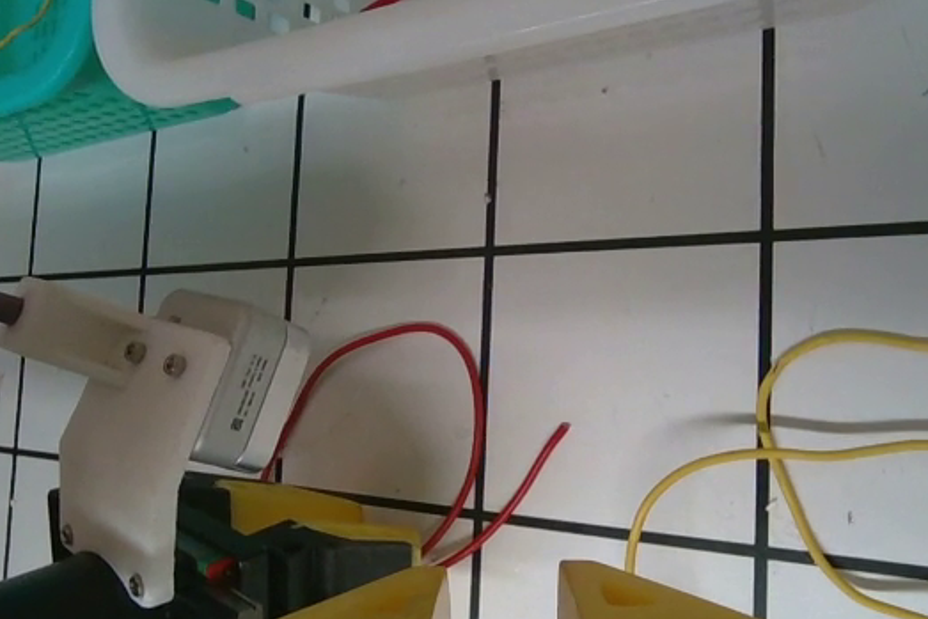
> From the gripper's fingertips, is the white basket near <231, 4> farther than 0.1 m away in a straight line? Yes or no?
Yes.
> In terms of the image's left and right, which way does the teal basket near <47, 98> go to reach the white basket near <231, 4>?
right
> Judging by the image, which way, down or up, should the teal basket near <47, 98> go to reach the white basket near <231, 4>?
up
